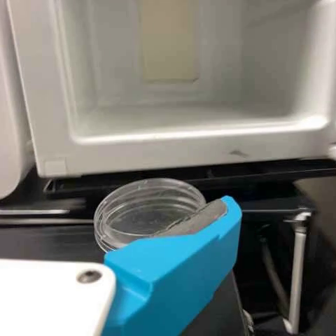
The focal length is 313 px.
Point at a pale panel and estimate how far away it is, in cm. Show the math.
Location: (169, 41)
Edge pixels: (141, 40), (195, 40)
Apparent size = 195 - 141 = 54 px
True size ≈ 9.5 cm
Depth = focal length × true size / apparent size = 313 × 9.5 / 54 = 55.1 cm
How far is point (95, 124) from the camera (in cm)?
38.0
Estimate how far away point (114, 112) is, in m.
0.510
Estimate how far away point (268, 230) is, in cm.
52.5
